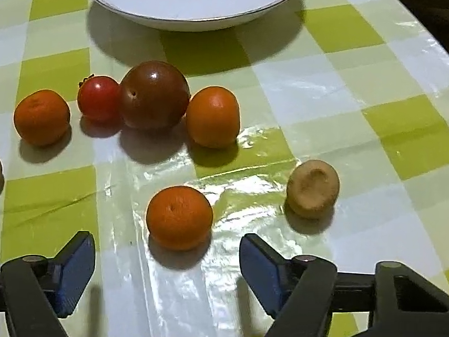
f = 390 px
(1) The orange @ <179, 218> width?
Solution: 3.2 cm
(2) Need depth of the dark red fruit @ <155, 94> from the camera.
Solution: Its depth is about 20.7 cm.
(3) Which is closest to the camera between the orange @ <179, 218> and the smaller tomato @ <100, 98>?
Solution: The orange is closer.
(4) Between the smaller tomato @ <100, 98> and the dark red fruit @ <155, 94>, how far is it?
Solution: About 4.1 cm, straight-line.
